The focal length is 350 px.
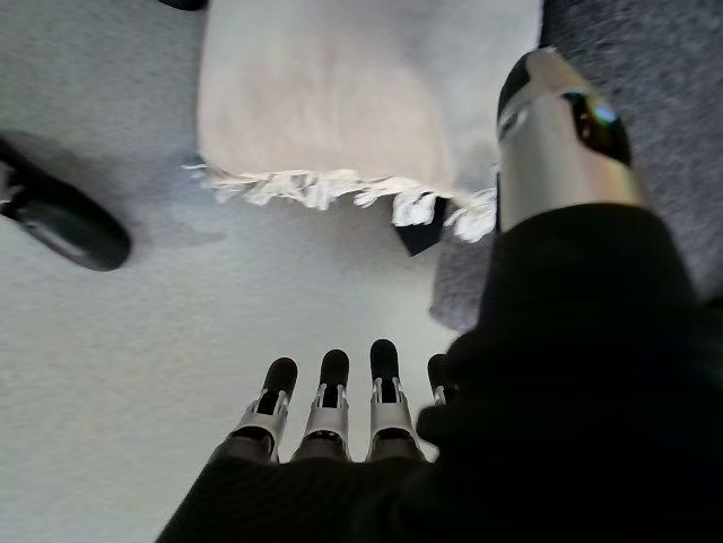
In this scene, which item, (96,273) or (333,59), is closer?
(333,59)

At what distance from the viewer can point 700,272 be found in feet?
1.003

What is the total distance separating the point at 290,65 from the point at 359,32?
8.6 centimetres

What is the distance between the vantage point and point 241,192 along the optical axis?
0.474 meters

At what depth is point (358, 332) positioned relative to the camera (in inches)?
23.60

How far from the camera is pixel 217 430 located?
1.746ft

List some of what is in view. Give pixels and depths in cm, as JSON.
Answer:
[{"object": "cushion", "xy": [328, 91], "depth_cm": 27.8}]

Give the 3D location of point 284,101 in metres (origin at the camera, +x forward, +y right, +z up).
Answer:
(0.319, -0.071, 0.162)

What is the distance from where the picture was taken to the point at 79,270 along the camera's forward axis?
0.412 m

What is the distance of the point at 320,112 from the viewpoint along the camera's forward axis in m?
0.296

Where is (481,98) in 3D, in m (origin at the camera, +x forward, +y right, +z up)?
(0.215, 0.074, 0.110)

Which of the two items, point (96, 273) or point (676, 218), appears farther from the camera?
point (96, 273)

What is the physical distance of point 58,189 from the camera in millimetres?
385

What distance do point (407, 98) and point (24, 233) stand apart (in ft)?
1.432

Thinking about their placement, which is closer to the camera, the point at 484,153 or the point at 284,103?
the point at 484,153

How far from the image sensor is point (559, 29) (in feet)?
0.807

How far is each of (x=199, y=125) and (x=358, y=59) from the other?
0.901 ft

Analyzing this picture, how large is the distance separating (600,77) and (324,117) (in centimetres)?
20.1
